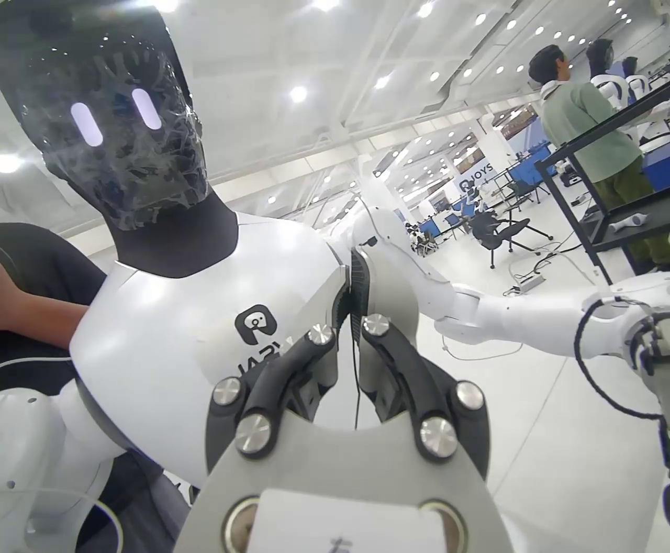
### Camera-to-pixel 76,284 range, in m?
0.391

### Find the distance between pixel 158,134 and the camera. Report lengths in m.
0.227

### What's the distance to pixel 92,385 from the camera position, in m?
0.195

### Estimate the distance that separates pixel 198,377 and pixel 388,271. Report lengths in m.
0.187

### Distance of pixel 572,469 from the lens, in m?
0.346

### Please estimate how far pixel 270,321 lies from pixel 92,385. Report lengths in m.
0.165

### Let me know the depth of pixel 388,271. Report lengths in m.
0.109

